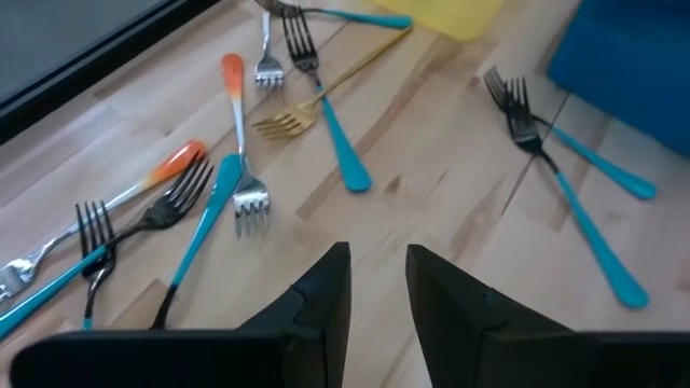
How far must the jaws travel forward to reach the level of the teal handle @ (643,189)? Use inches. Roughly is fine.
~7 inches
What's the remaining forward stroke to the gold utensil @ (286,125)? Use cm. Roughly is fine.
~21 centimeters
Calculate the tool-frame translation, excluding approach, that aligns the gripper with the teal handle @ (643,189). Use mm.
right 236 millimeters; down 37 millimeters
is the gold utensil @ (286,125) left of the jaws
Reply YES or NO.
YES
